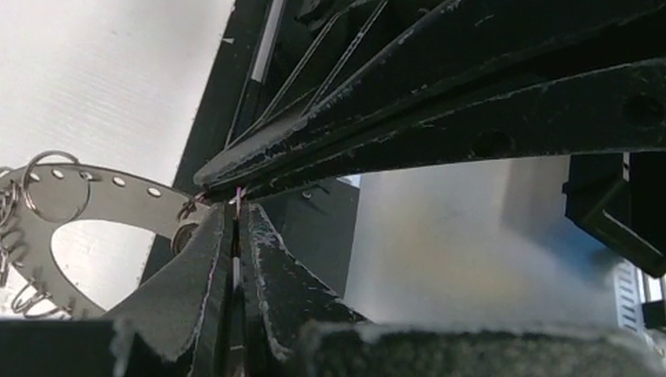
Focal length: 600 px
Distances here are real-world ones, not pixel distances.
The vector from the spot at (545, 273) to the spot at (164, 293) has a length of 62.9 centimetres.
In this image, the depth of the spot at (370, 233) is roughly 55.5 centimetres.
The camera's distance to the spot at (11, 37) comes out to 42.6 centimetres.
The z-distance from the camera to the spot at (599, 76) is 13.3 centimetres.
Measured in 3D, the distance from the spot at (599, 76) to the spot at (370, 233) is 42.7 centimetres.
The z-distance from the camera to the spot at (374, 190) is 57.6 centimetres.
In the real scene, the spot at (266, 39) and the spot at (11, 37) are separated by 23.5 centimetres, point to point.
